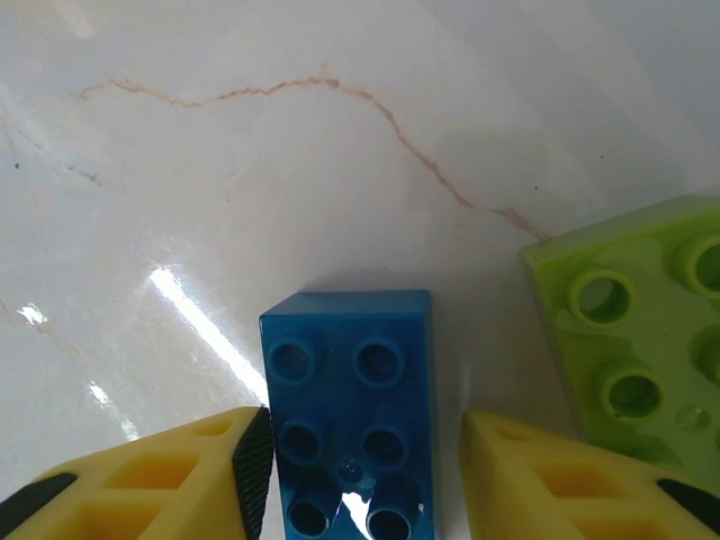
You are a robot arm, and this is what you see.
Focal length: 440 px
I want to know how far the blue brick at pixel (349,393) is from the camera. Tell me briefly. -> Roughly 8.1 cm.
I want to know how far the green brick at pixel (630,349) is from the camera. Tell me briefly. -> Roughly 6.9 cm.
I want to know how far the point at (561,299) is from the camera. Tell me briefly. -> Roughly 7.1 cm.
